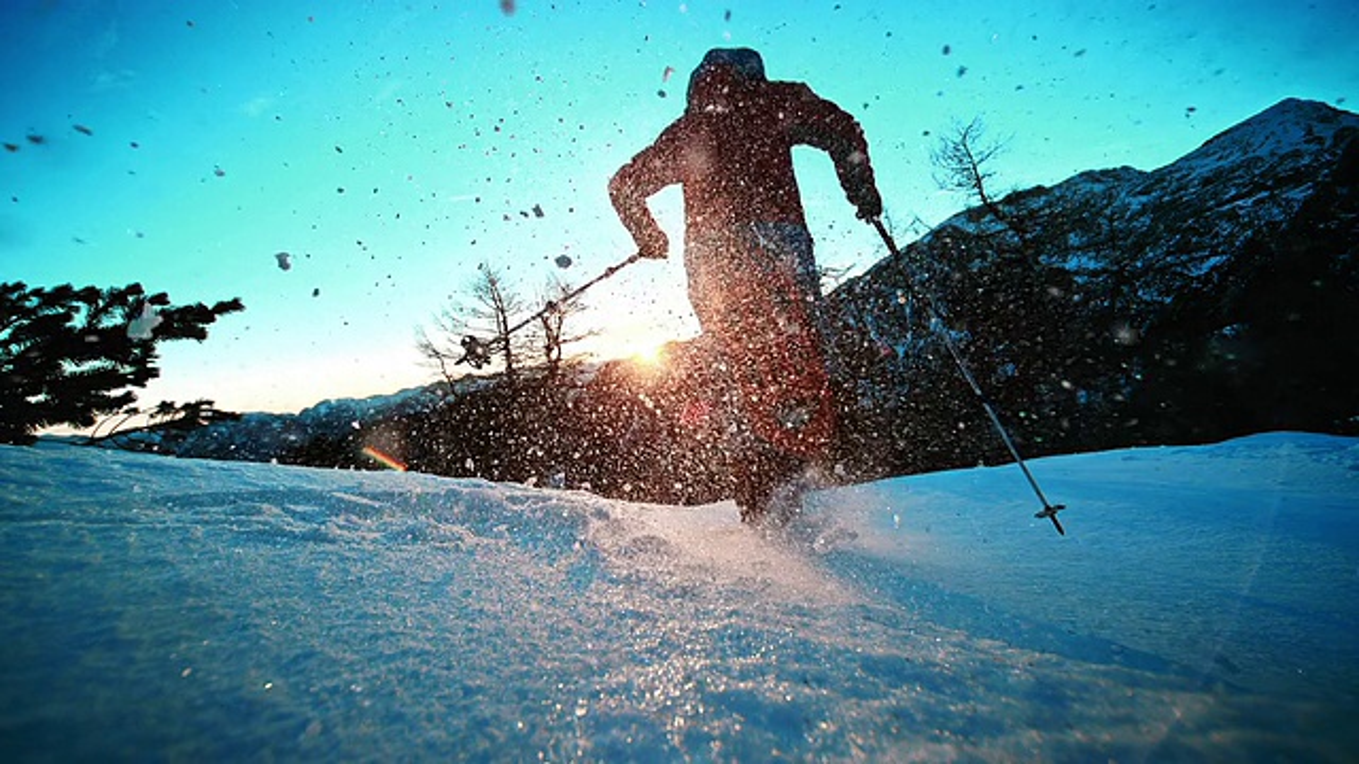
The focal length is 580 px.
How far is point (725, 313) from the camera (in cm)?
209.3
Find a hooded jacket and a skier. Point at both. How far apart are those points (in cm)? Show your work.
Hooded jacket: at (742, 151), depth: about 221.7 cm
Skier: at (754, 253), depth: about 206.2 cm
Offset in the image plane: about 42.7 cm
Depth offset = 221.7 - 206.2 = 15.5 cm
Distance = sqrt(offset in the image plane^2 + depth offset^2) = sqrt(42.7^2 + 15.5^2) = 45.4 cm
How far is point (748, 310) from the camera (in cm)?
203.8
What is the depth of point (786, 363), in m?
2.015
